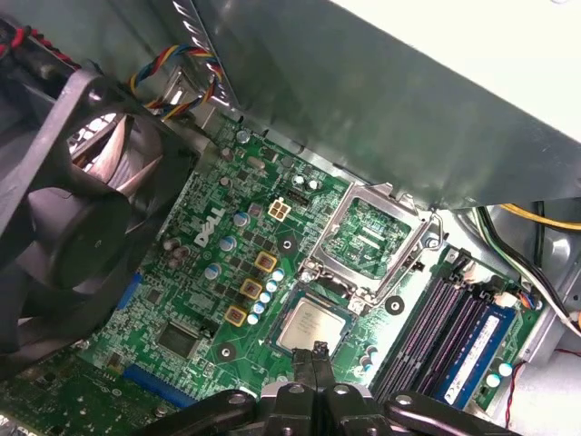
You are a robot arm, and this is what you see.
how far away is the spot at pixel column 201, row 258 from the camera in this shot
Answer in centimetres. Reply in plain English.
The spot at pixel column 201, row 258 is at a depth of 21.8 centimetres.

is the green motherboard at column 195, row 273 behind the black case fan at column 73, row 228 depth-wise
Yes.

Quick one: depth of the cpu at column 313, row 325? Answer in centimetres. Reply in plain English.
The cpu at column 313, row 325 lies at roughly 21.1 centimetres from the camera.

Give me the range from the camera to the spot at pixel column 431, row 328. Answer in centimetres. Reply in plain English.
The spot at pixel column 431, row 328 lies at roughly 21.2 centimetres from the camera.

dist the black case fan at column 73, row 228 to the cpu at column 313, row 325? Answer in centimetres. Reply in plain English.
Between the black case fan at column 73, row 228 and the cpu at column 313, row 325, the distance is 14.4 centimetres.

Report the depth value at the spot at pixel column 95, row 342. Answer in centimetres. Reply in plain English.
The spot at pixel column 95, row 342 lies at roughly 21.7 centimetres from the camera.

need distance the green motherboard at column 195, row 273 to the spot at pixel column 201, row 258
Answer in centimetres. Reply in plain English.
The distance from the green motherboard at column 195, row 273 to the spot at pixel column 201, row 258 is 1.0 centimetres.

